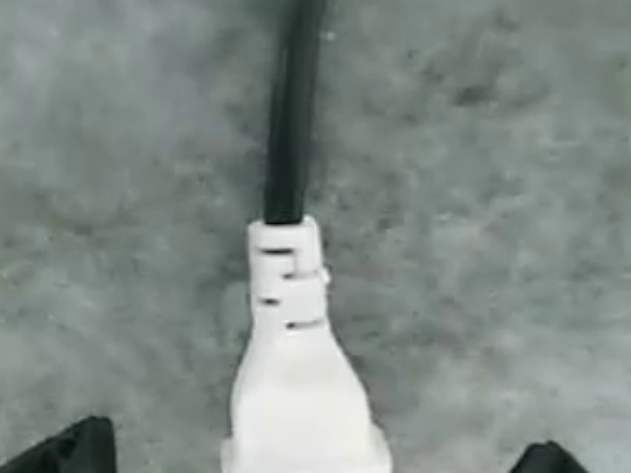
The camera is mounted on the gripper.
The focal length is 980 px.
1. If I drew a straight line from the surface at <553, 51> to the white two-prong plug at <306, 408>, how long would it be? Roughly is fine. Answer in a sentence.
The surface at <553, 51> and the white two-prong plug at <306, 408> are 57 millimeters apart.
2. distance from camera to the surface at <219, 131>? Roughly is fine. Answer in a sentence.
The surface at <219, 131> is at a depth of 133 millimeters.
3. Tell me if the surface at <60, 463> is farther away than the white two-prong plug at <306, 408>. Return a boolean.
false
4. What distance is the surface at <136, 386> from the camera at? Roughly is fine. Answer in a sentence.
The estimated depth of the surface at <136, 386> from the camera is 144 millimeters.
5. Estimate the distance that separates the surface at <219, 131> and the surface at <625, 77>. Roughly is fine. Answer in a sentence.
The real-world distance between the surface at <219, 131> and the surface at <625, 77> is approximately 53 millimeters.
6. Estimate depth: the surface at <553, 51>. Roughly is fine. Answer in a sentence.
The camera sees the surface at <553, 51> at a depth of 133 millimeters.
